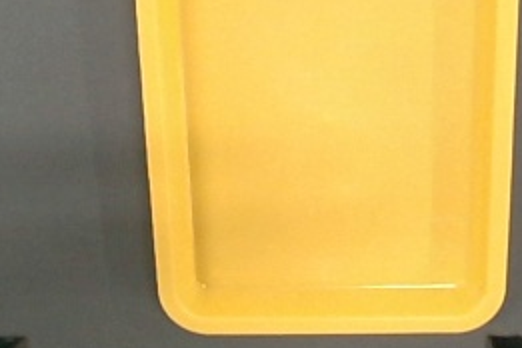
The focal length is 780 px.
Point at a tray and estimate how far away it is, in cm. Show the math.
Position in the image: (331, 29)
Endpoints: (145, 110), (513, 110)
Size in pixels = 513 − 145 = 368 px
Actual size ≈ 26.2 cm
Distance from the camera = focal length × actual size ÷ size in pixels = 780 × 26.2 ÷ 368 = 55.5 cm
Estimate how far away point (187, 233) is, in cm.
59.9
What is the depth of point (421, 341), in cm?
62.5
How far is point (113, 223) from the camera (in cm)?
61.1
